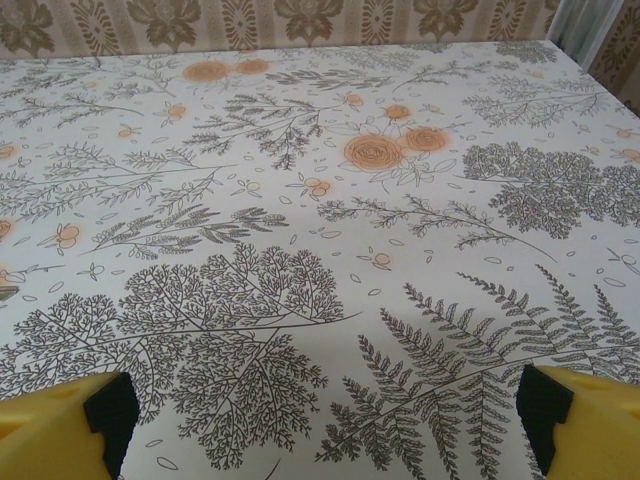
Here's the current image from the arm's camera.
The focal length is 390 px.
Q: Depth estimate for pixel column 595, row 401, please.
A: 7.1 centimeters
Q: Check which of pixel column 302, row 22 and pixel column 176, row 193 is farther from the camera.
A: Pixel column 302, row 22
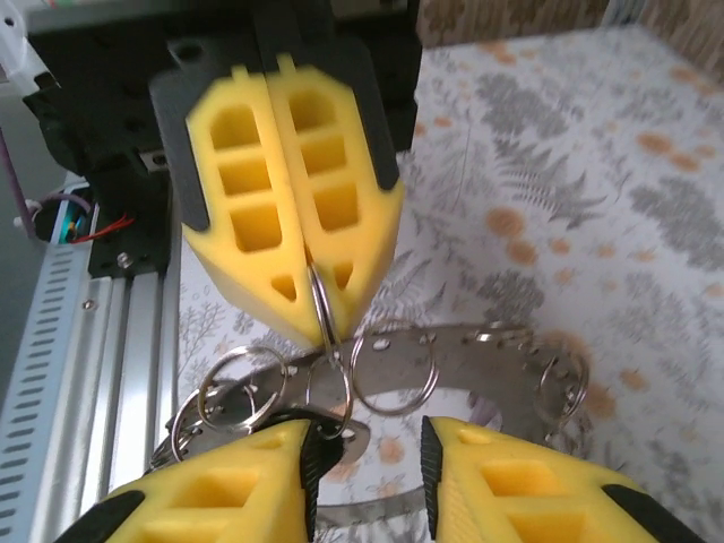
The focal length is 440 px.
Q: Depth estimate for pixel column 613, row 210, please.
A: 45.5 centimeters
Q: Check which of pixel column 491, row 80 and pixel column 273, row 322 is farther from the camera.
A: Pixel column 491, row 80
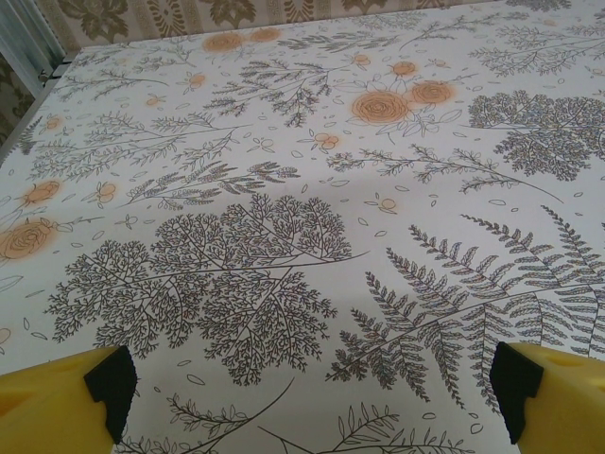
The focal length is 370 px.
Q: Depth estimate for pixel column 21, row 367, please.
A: 16.6 centimeters
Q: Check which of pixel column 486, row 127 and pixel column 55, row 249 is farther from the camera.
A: Pixel column 486, row 127
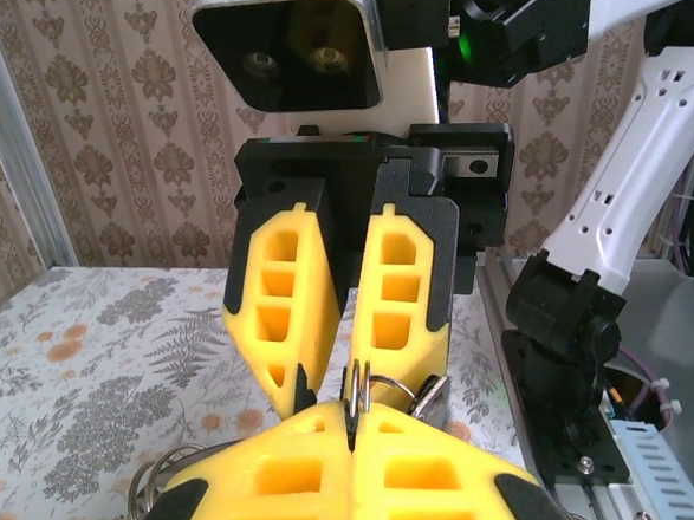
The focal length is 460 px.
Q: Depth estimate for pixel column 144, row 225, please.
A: 79.0 centimeters
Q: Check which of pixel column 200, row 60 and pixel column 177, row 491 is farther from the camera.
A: Pixel column 200, row 60
